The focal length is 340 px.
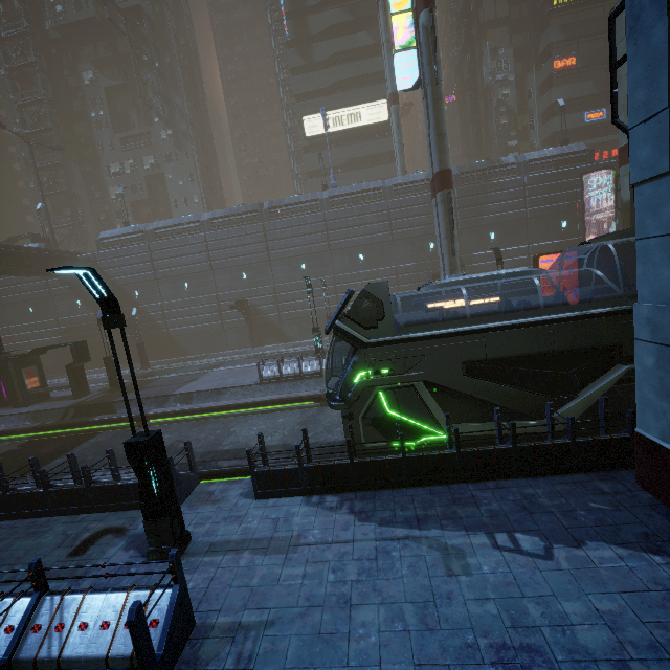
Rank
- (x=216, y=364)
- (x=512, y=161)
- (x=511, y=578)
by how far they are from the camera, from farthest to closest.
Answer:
(x=512, y=161)
(x=216, y=364)
(x=511, y=578)

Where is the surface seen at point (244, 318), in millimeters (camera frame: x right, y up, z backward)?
(-8819, 1580, -32625)

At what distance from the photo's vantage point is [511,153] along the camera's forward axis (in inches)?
1538

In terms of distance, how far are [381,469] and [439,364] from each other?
9.72ft

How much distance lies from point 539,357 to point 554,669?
20.3 ft

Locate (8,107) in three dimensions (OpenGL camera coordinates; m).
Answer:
(-45.81, 31.99, -47.06)

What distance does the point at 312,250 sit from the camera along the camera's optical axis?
32219mm

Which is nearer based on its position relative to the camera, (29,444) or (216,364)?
(29,444)

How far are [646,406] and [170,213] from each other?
193ft

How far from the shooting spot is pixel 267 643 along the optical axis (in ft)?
15.4

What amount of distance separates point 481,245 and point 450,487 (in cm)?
2846

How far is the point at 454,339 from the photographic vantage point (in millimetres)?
8508

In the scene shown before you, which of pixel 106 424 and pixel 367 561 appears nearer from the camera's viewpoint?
pixel 367 561

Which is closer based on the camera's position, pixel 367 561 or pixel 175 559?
pixel 175 559

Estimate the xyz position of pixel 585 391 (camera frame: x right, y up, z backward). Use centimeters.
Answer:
(629, -141, -841)

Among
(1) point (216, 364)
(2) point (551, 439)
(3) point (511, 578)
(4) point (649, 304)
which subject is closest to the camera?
(3) point (511, 578)

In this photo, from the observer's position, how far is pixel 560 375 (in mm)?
8422

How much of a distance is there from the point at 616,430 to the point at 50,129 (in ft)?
213

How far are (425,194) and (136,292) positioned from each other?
30.2m

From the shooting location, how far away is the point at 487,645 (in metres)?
4.25

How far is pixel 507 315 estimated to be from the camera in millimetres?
8320

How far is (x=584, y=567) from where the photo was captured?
509cm

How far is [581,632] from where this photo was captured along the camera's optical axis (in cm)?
423
